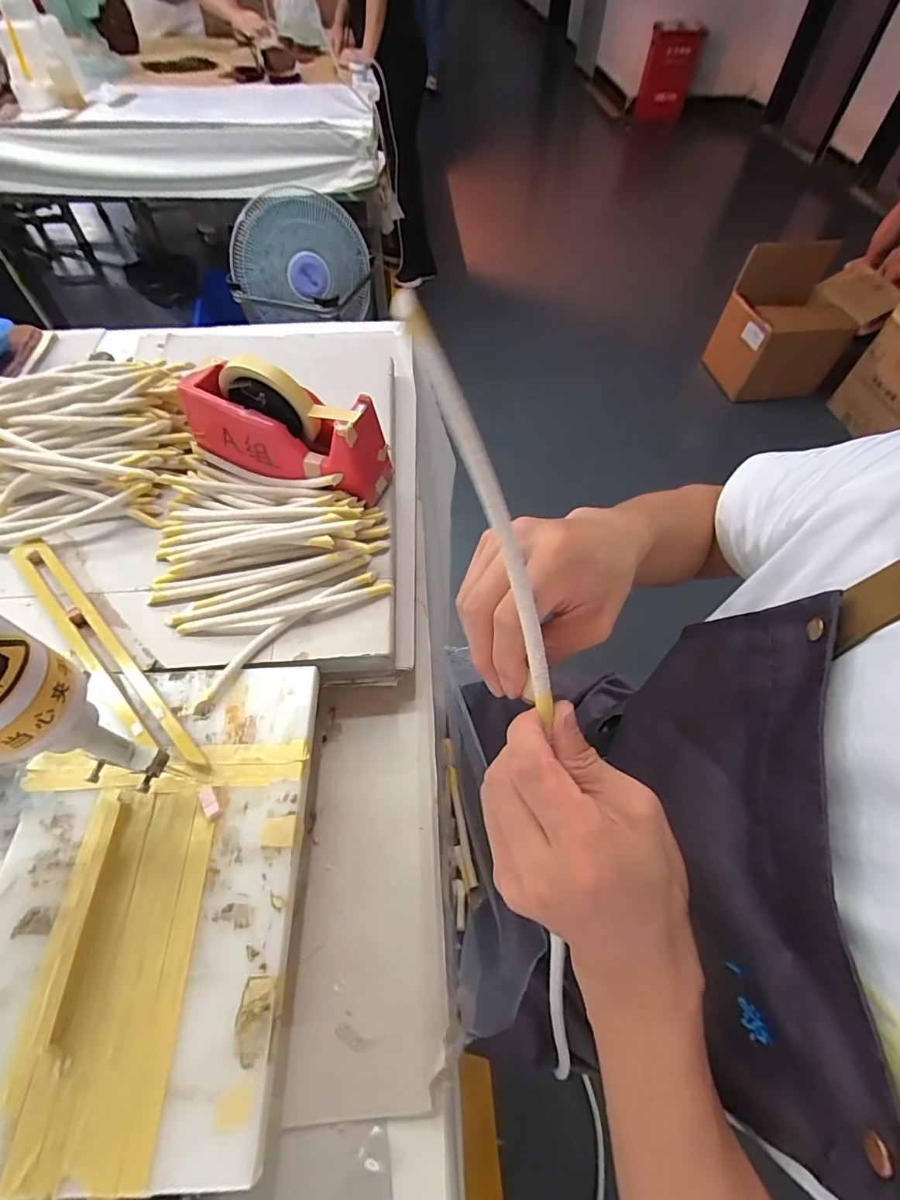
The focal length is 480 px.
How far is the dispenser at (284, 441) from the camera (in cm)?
49.0
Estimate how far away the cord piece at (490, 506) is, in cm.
22.2
